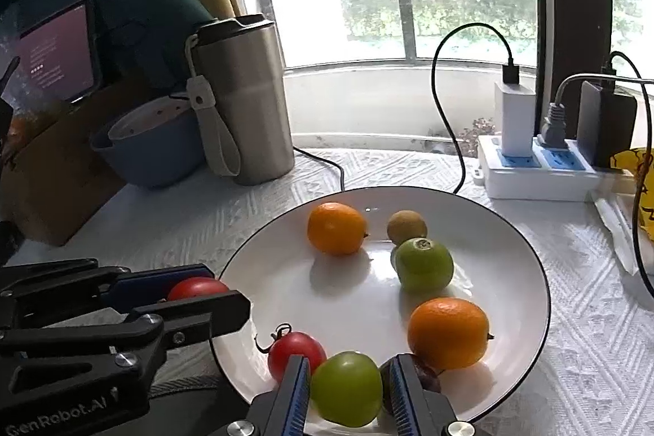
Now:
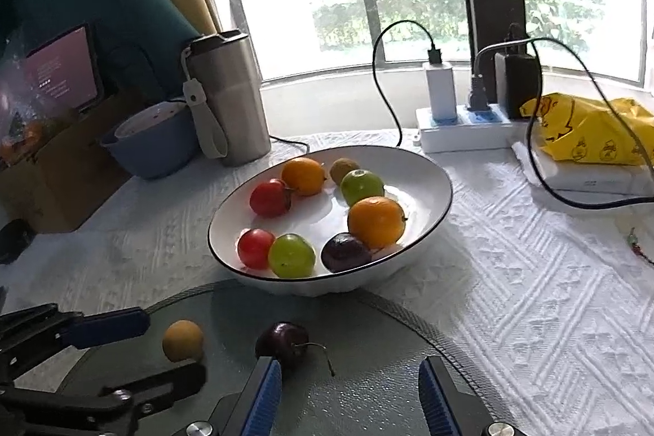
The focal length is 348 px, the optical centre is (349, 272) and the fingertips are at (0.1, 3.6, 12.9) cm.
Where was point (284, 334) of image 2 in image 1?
out of view
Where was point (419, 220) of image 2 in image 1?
[500, 323]
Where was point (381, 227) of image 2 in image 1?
[456, 353]
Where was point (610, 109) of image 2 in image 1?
out of view
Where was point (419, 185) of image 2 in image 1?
[497, 262]
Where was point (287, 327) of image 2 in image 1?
out of view
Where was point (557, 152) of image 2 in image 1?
out of view
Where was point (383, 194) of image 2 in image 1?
[453, 281]
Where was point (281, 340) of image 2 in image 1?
out of view
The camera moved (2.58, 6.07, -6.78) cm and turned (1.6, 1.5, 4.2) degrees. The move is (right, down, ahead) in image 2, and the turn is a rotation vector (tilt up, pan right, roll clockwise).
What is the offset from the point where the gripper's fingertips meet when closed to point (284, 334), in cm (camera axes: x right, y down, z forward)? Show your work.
In image 1: out of view, so can't triangulate
Depth by eye ≈ 16.6 cm
Right of the camera = (x - centre x) · depth / focal length = (284 - 349) · 16.6 / 348 = -3.1 cm
Down from the camera = (y - centre y) · depth / focal length = (334 - 272) · 16.6 / 348 = 3.0 cm
From the fingertips = (right, down, depth) - fingertips = (-3.1, 3.0, 16.6) - (0.1, 3.6, 12.9) = (-3.2, -0.6, 3.7) cm
Between the fingers? no
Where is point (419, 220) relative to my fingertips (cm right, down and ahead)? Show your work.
In image 1: (500, 323)
Lens distortion: small
With the camera's turn undone = (500, 323) rotated by (-1.6, -1.5, -4.2) degrees = (494, 322)
Disparity in y = 322 - 220 = 102 px
Pixels from centre = 322 - 272 = 50 px
Depth = (focal length · move down - pixels from centre · move ahead) / disparity = (348 · 6.07 - 50 · (-6.78)) / 102 = (2112.36 - (-339)) / 102 = 2451.36 / 102 = 24.0 cm
Right of the camera = (x - centre x) · depth / focal length = (419 - 349) · 24.0 / 348 = 4.8 cm
Down from the camera = (y - centre y) · depth / focal length = (220 - 272) · 24.0 / 348 = -3.6 cm
From the fingertips = (right, down, depth) - fingertips = (4.8, -3.6, 24.0) - (0.1, 3.6, 12.9) = (4.7, -7.2, 11.1) cm
Between the fingers? no
